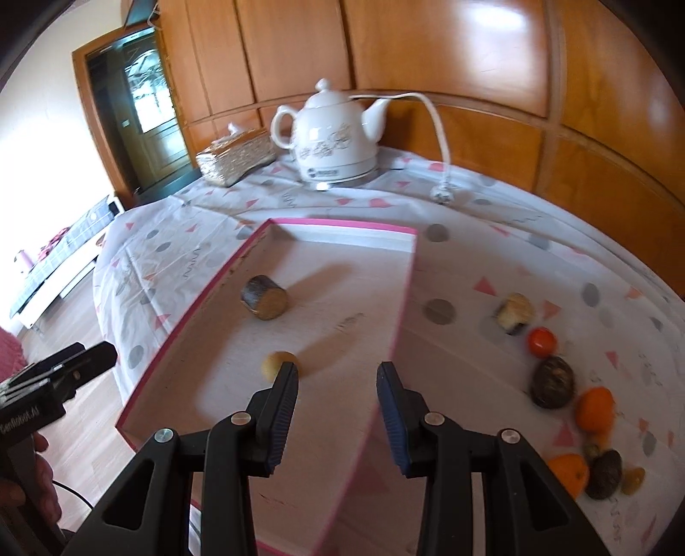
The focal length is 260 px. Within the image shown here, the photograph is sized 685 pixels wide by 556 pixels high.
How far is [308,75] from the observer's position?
0.443m

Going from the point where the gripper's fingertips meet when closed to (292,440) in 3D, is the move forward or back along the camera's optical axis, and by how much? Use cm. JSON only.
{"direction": "forward", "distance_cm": 3.3}

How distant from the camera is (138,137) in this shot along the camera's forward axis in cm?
241.0

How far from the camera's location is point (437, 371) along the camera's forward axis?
187 millimetres

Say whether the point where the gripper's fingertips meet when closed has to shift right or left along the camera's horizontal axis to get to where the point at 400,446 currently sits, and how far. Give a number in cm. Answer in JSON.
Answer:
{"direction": "right", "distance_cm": 1.9}

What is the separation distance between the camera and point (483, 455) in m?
0.061

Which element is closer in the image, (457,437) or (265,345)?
(457,437)

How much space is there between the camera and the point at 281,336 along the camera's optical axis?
0.738 ft

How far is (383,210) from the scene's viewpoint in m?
0.316

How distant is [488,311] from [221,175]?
577mm

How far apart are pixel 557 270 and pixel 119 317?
581mm

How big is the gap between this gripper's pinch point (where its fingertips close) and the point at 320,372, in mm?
72

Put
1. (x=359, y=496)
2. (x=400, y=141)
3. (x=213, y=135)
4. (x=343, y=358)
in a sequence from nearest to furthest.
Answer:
(x=359, y=496)
(x=343, y=358)
(x=400, y=141)
(x=213, y=135)

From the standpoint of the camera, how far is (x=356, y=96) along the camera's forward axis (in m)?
0.414

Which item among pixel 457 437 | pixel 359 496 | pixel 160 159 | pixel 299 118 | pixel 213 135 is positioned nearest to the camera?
pixel 457 437

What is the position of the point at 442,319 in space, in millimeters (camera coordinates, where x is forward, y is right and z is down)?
(218, 93, 18)

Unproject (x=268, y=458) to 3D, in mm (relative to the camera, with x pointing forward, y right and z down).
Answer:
(64, -20, 46)

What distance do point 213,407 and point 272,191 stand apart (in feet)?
1.267

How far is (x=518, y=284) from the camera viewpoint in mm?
234

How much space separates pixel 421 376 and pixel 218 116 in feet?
3.654

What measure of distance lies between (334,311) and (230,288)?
0.395 ft

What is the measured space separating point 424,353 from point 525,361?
0.310 feet

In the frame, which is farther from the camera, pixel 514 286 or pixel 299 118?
pixel 299 118

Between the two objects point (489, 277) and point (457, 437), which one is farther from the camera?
point (489, 277)

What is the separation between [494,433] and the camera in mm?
147

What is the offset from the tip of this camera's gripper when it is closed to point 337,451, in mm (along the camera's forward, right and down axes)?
(24, -1, 65)

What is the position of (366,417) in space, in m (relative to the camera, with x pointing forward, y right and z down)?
(0.168, 0.021, 0.082)
